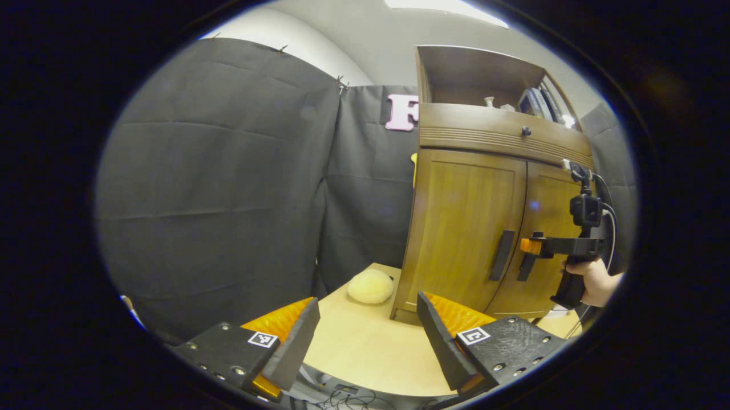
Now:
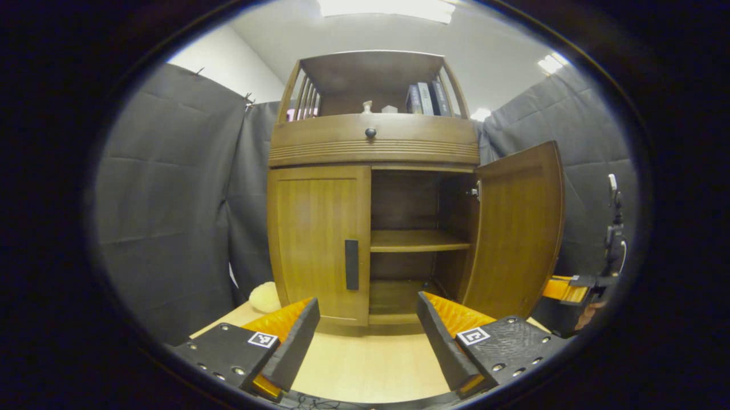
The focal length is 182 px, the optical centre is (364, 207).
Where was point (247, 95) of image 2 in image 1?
[339, 78]
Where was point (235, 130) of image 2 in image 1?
[333, 110]
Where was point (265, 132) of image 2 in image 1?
[367, 115]
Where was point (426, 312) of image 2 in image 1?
on the gripper
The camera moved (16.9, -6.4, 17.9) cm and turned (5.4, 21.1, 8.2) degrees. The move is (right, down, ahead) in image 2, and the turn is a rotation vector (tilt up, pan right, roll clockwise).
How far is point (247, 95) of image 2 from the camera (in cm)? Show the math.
Same point in image 1: (339, 78)
Lens distortion: too large to triangulate
Depth ≈ 117.9 cm
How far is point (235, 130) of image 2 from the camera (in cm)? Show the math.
Same point in image 1: (333, 110)
Lens distortion: too large to triangulate
Depth ≈ 104.7 cm
